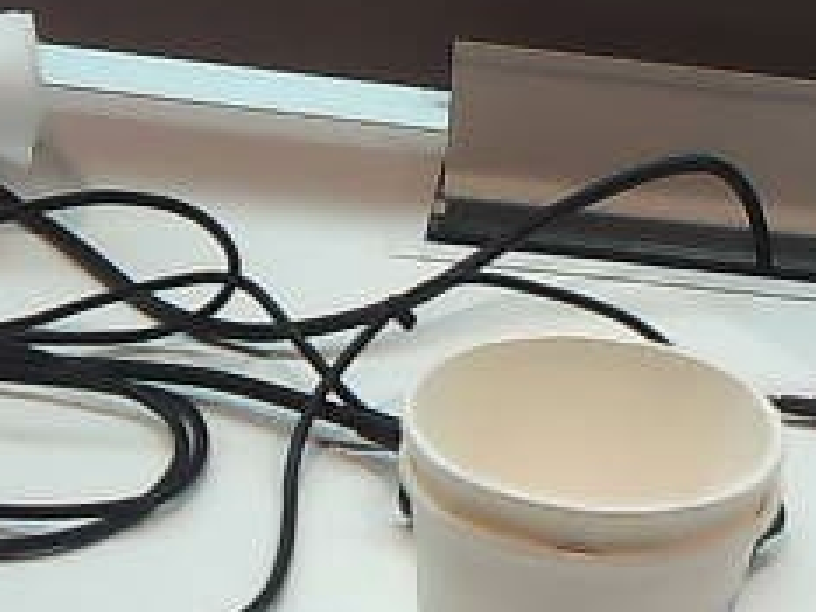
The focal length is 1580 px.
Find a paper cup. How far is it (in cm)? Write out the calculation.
Pixel: (586, 599)
Edges: (418, 603), (737, 603)
Apparent size = 737 - 418 = 319 px
Actual size: about 6.1 cm
Depth = focal length * actual size / apparent size = 1580 * 6.1 / 319 = 30.2 cm
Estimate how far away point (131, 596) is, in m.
0.397
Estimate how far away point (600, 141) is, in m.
0.687
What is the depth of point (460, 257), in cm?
61.1
